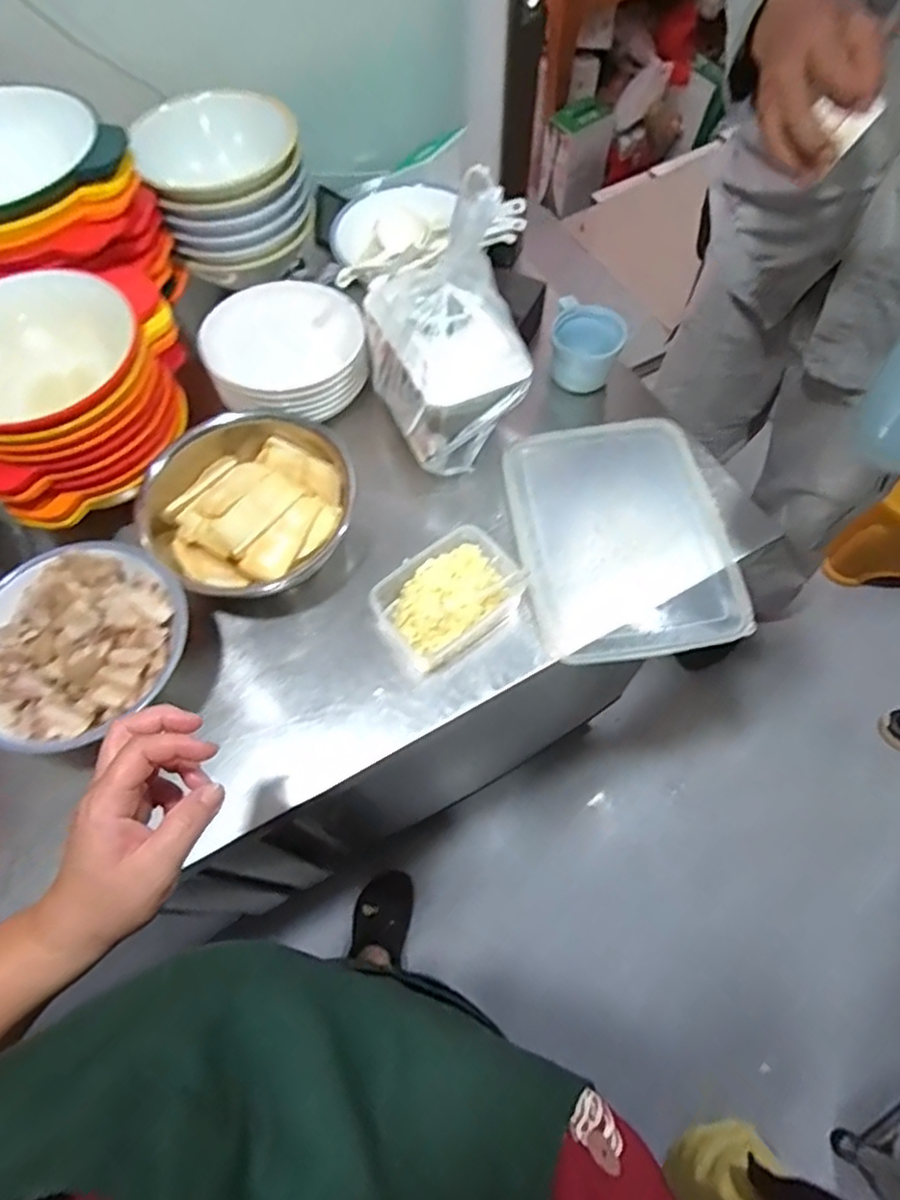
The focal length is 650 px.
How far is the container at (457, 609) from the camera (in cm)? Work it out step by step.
Edges: (388, 644), (509, 557)
True size ~ 15.2 cm
Size in the image = sqrt((509 - 388)**2 + (644 - 557)**2) = 149 px
Depth = focal length * true size / size in the image = 650 * 15.2 / 149 = 66.3 cm
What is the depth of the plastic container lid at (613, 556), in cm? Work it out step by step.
Edges: (597, 426), (646, 660)
True size ~ 26.2 cm
Size in the image = sqrt((646 - 597)**2 + (660 - 426)**2) = 239 px
Depth = focal length * true size / size in the image = 650 * 26.2 / 239 = 71.3 cm
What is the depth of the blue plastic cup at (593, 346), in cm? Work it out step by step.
Edges: (571, 296), (571, 395)
True size ~ 12.0 cm
Size in the image = 395 - 296 = 99 px
Depth = focal length * true size / size in the image = 650 * 12.0 / 99 = 78.8 cm
